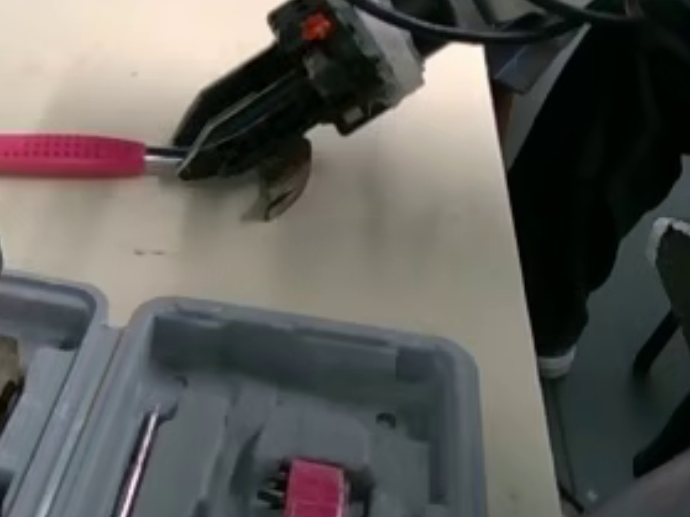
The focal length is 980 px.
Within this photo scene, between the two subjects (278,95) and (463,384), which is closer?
(463,384)

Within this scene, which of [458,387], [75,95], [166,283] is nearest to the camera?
[458,387]

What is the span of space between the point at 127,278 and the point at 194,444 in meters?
0.10

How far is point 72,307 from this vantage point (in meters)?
0.33

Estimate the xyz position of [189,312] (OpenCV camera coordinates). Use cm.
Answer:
(-5.2, 1.8, 32.6)

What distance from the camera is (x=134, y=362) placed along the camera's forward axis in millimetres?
311

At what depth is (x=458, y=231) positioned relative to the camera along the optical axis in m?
0.42

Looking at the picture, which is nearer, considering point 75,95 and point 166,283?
point 166,283

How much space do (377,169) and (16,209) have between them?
164 millimetres

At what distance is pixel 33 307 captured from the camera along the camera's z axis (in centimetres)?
32.8

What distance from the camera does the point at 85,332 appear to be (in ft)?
1.06

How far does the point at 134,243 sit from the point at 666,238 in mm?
303

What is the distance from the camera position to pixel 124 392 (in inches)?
11.81

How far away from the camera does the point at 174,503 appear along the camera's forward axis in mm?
273

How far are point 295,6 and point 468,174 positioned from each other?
0.12 m

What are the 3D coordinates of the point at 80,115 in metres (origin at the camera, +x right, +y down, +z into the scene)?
(-0.128, -0.069, 0.457)

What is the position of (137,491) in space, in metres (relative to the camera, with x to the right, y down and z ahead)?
(-0.058, 0.064, 0.273)

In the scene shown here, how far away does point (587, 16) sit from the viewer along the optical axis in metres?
0.39

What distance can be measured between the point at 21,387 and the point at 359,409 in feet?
0.35

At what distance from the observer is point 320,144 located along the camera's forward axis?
18.29 inches

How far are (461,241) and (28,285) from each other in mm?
181

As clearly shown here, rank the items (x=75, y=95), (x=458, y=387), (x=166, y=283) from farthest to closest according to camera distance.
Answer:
(x=75, y=95)
(x=166, y=283)
(x=458, y=387)
